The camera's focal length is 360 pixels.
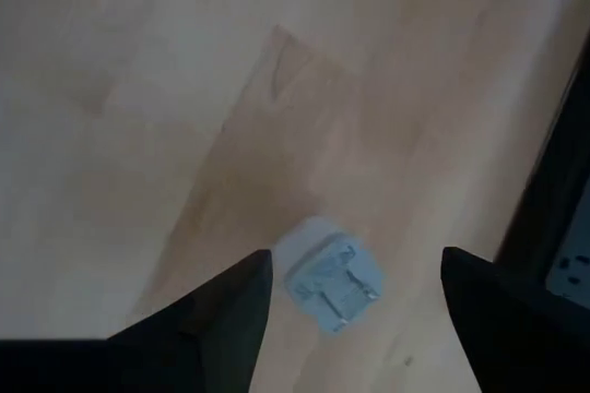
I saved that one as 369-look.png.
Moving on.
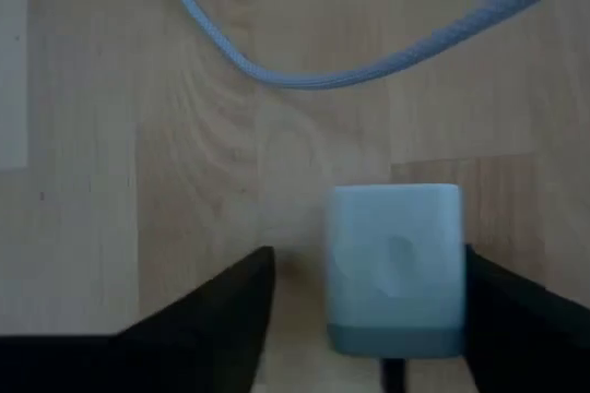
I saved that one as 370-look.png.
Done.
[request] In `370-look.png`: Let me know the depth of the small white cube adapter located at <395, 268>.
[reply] 83 millimeters
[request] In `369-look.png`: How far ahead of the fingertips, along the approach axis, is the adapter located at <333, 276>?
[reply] 21 millimeters
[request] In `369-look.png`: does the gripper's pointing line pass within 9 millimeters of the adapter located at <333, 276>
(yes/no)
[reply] No
